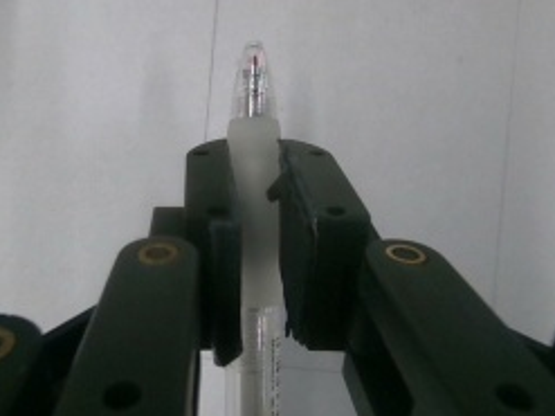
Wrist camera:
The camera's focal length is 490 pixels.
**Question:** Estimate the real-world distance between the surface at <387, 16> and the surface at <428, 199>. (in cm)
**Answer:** 5.7

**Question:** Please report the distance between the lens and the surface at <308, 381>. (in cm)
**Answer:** 15.3

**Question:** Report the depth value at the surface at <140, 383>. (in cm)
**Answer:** 5.4

